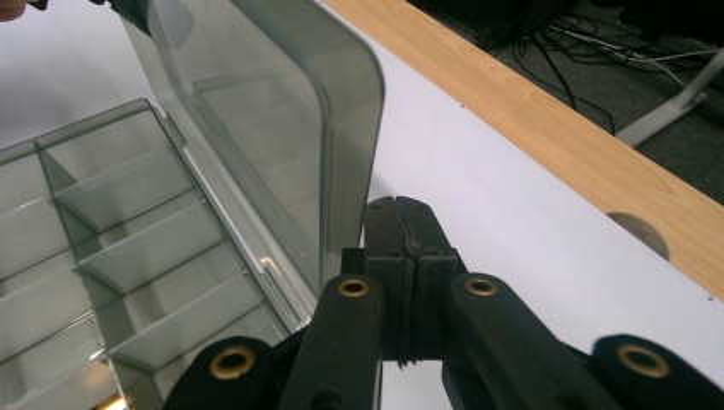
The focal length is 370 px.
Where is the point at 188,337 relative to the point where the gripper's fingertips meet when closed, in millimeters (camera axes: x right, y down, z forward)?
(-92, 57, 66)

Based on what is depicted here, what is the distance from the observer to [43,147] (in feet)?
0.699

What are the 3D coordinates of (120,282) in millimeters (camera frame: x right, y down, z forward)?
(-127, 41, 194)

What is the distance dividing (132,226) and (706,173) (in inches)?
60.10

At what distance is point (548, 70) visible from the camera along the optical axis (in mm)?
1432

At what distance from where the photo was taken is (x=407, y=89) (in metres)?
0.309

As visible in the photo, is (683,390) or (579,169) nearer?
(683,390)

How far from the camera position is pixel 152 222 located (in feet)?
0.760

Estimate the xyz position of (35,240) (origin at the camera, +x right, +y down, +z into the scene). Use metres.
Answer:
(-0.178, 0.019, 0.201)

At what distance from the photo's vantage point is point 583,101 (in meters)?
1.339

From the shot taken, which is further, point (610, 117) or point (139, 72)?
point (610, 117)

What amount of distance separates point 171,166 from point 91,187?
41 mm

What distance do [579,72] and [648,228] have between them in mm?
1437

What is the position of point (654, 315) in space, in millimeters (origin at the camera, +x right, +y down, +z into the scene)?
(166, 62, 208)

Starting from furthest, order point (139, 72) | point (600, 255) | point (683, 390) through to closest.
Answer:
point (139, 72) → point (600, 255) → point (683, 390)

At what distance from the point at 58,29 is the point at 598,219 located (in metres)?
0.479

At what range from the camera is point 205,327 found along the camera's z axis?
18.2 centimetres

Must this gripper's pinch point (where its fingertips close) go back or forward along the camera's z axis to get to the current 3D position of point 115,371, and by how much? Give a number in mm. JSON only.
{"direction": "forward", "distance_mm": 34}

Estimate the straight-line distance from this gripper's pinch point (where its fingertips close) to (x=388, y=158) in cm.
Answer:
16.1

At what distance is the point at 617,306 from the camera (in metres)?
0.210

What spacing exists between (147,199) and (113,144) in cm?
4.5

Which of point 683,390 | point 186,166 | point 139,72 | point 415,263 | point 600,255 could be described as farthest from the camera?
point 139,72

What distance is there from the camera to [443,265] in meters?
0.078

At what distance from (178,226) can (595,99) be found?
1.548 m

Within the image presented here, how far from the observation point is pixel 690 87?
120.8cm

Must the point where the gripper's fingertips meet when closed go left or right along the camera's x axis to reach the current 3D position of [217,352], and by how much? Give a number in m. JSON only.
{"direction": "left", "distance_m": 0.031}

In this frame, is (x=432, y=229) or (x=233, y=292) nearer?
(x=432, y=229)
